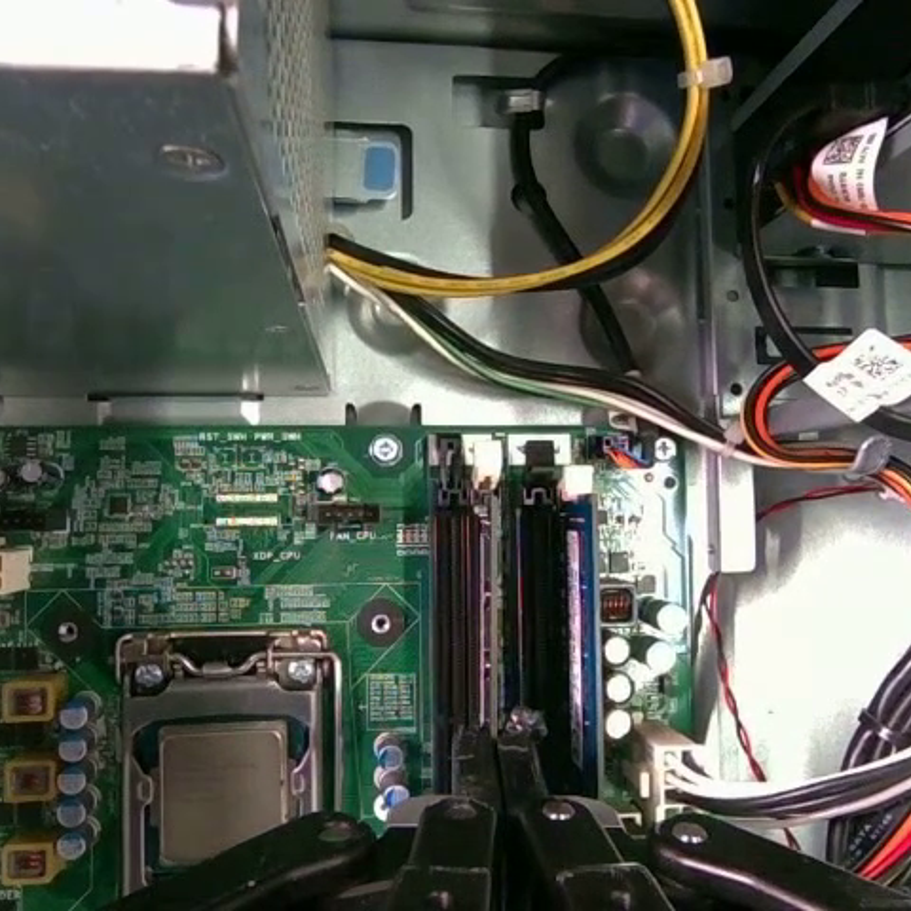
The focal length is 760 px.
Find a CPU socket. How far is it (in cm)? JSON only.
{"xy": [223, 779], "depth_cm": 17.7}
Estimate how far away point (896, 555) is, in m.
0.221
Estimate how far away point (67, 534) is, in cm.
18.2
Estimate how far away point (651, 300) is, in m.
0.211
